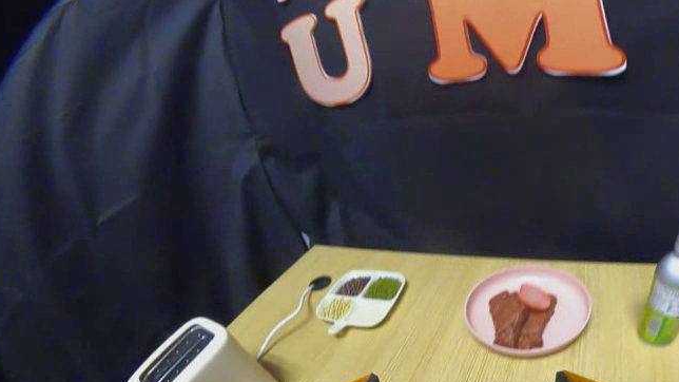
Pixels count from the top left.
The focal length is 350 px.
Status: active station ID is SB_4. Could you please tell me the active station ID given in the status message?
SB_4

Camera-to-bottle near (671, 289) range? Use m. Tell me briefly.
Looks like 0.234m.

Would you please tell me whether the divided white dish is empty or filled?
It is filled with small grains or beans in its sections.

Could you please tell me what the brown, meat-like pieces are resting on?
The round pink plate

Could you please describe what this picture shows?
A light wooden table in front of a dark cloth backdrop with large orange letters holds a pale toaster-like appliance, a divided dish of small grains, a pink plate with brown pieces on it, and a bottle.

